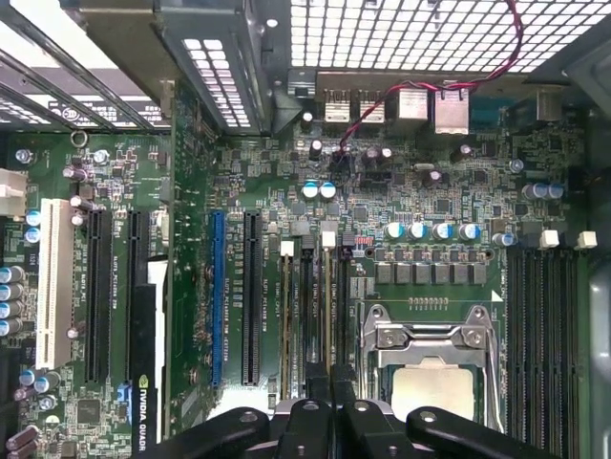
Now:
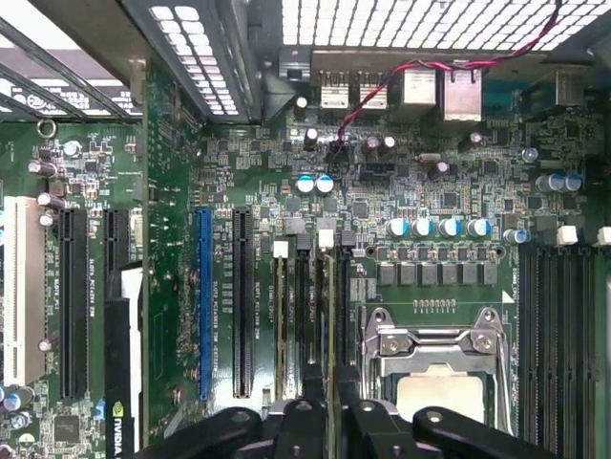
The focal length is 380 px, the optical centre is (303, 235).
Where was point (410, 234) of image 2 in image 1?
[406, 237]
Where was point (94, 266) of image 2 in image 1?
[118, 262]
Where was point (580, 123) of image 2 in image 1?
[563, 137]
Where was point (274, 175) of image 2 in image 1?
[282, 182]
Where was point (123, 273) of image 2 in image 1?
[149, 263]
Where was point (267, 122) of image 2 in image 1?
[276, 134]
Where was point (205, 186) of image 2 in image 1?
[219, 191]
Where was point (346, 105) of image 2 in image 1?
[347, 119]
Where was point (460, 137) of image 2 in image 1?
[452, 149]
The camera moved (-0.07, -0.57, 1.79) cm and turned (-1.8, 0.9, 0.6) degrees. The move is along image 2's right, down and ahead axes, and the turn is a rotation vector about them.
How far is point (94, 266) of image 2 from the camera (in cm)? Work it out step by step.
Same point in image 1: (118, 262)
Lens distortion: small
Corrected for the turn = (118, 262) rotated by (1.8, -0.9, -0.6) degrees = (111, 252)
Shift in x = 111 - 94 = 17 px
Pixels from centre = 111 - 303 = -192 px
Depth = (focal length * move right - pixels from centre * move ahead) / shift = (380 * (-0.07) - (-192) * 1.79) / 17 = (-26.6 - (-343.68)) / 17 = 317.08 / 17 = 18.7 cm
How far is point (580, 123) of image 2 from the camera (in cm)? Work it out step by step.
Same point in image 1: (563, 137)
Lens distortion: small
Corrected for the turn = (563, 137) rotated by (1.8, -0.9, -0.6) degrees = (555, 123)
Shift in x = 555 - 580 = -25 px
Pixels from centre = 555 - 303 = 252 px
Depth = (focal length * move right - pixels from centre * move ahead) / shift = (380 * (-0.07) - 252 * 1.79) / (-25) = (-26.6 - 451.08) / (-25) = -477.68 / (-25) = 19.1 cm
